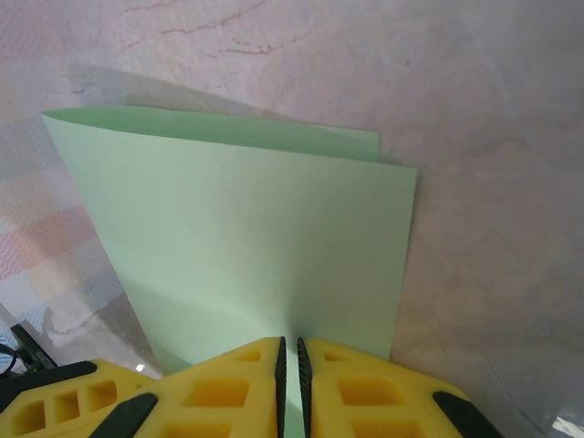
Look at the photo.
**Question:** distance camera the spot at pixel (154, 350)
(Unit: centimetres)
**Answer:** Looks like 16.1 centimetres.

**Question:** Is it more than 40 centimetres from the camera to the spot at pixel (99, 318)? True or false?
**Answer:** false

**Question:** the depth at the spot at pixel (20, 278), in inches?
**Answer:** Roughly 12.3 inches.

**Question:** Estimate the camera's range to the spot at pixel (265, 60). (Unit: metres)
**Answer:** Looks like 0.063 metres.

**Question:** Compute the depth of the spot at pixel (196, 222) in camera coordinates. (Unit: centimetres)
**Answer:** Approximately 9.2 centimetres.

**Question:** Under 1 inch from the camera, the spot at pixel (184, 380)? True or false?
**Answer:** false

